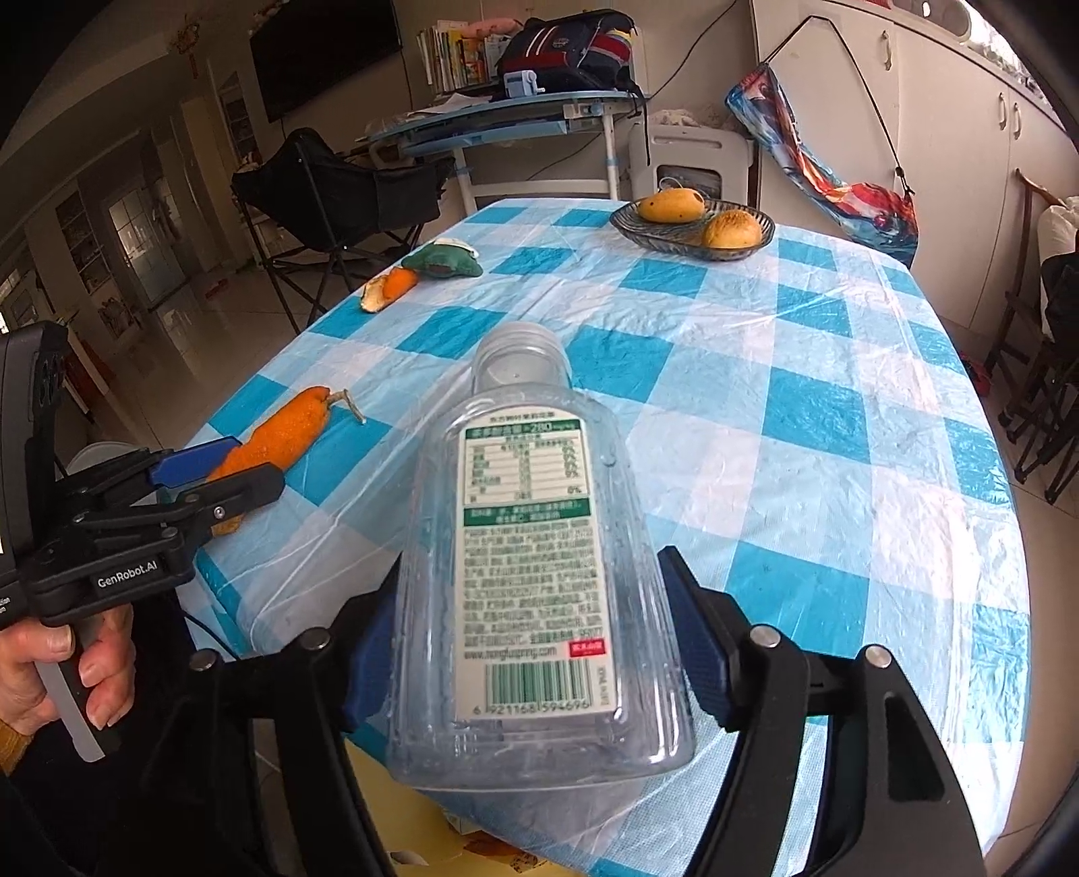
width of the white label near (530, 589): 3.2 cm.
